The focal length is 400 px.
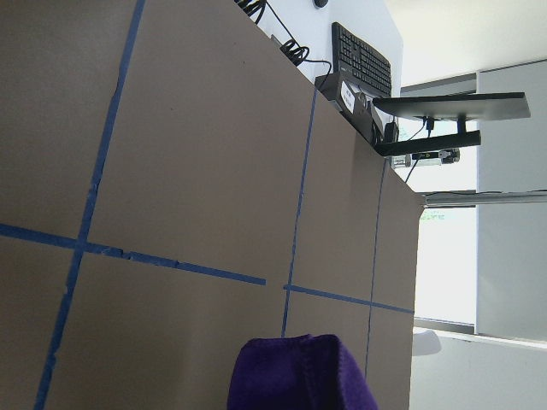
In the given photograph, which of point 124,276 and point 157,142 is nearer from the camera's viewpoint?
point 124,276

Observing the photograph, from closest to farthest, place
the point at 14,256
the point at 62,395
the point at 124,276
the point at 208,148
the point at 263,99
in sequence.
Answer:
the point at 14,256 → the point at 62,395 → the point at 124,276 → the point at 208,148 → the point at 263,99

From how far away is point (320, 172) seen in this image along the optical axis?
0.795m

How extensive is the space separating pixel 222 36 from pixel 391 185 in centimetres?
72.4

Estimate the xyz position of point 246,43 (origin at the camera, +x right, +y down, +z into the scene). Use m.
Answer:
(-0.041, -0.251, 0.612)

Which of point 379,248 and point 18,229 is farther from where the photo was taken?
point 379,248

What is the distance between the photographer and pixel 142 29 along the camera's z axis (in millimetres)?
457

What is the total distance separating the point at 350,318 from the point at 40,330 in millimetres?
684

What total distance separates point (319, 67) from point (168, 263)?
2.259 feet

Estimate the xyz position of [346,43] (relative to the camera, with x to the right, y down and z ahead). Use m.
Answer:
(0.198, -0.442, 1.076)

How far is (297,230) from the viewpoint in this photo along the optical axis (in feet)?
2.364

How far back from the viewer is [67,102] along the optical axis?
386 millimetres

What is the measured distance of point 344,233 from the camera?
0.880 metres

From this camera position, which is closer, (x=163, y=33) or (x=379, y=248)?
(x=163, y=33)

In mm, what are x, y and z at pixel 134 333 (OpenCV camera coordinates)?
(-155, 141, 442)

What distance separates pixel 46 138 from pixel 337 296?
2.122 feet

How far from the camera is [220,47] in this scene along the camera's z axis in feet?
1.852

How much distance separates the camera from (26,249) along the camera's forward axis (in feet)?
1.159

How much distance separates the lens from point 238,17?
1.961ft

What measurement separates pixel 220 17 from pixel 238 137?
6.70 inches

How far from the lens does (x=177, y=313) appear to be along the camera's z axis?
1.610ft

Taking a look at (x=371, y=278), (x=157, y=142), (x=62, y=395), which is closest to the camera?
(x=62, y=395)

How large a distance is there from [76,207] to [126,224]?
0.190 feet
